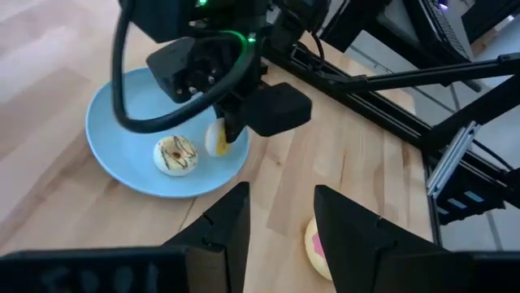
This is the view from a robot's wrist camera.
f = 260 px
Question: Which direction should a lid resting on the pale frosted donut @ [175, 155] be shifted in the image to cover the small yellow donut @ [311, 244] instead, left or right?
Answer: right

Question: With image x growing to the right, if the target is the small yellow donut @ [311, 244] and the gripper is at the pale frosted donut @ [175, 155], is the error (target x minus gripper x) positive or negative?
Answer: positive

